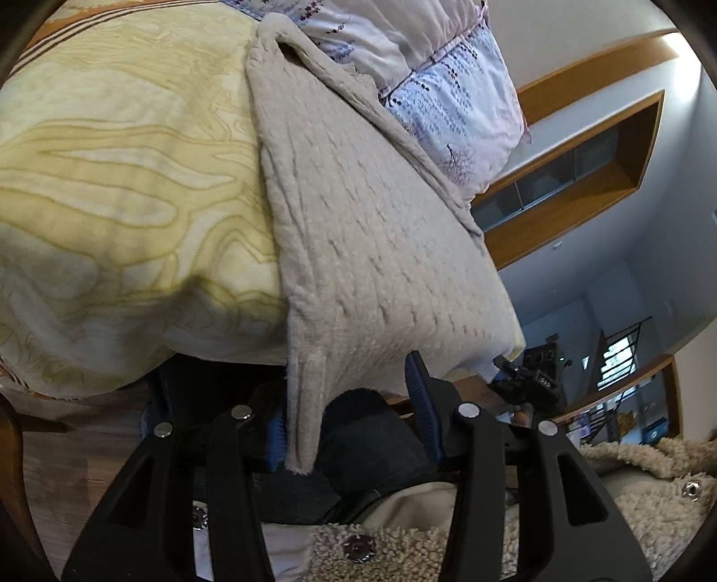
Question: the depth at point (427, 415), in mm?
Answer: 80mm

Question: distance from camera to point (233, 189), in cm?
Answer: 6.9cm

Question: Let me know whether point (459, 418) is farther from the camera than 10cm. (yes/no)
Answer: No

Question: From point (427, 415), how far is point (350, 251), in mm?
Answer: 63mm

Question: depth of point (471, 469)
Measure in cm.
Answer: 5.1cm

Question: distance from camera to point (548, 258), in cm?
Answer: 182.8cm

